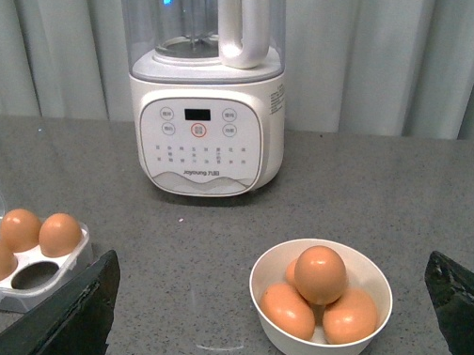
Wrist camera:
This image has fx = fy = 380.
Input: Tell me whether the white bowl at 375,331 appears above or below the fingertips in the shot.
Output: below
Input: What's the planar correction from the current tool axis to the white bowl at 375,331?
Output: right by 4 inches and down by 7 inches
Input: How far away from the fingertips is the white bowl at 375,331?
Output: 9 inches
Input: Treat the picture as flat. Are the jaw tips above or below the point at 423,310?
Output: above
